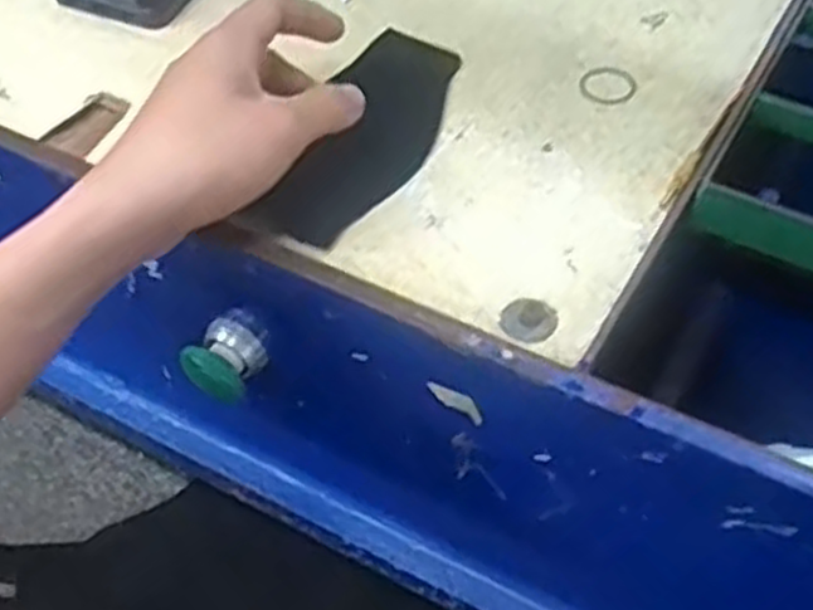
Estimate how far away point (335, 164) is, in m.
0.47
